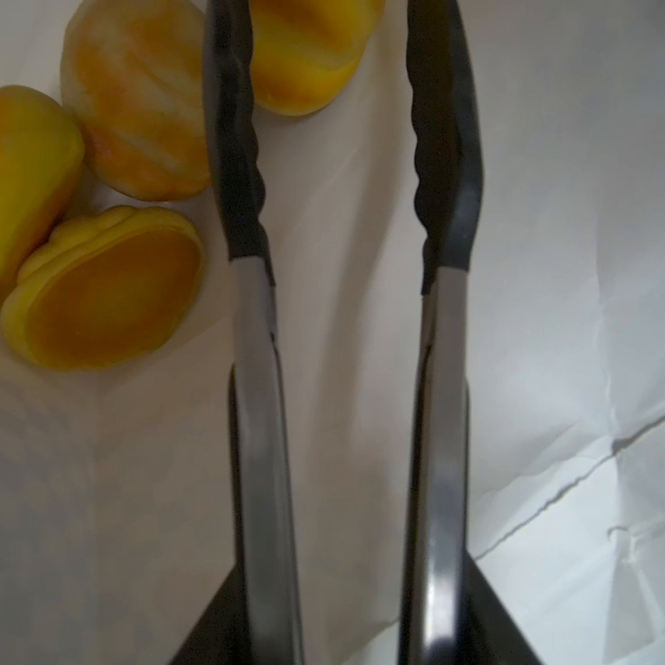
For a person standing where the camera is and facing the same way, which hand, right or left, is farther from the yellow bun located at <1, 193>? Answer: Right.
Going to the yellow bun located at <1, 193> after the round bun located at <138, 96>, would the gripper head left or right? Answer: Left.
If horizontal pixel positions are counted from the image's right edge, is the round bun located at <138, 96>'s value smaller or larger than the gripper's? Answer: Larger.
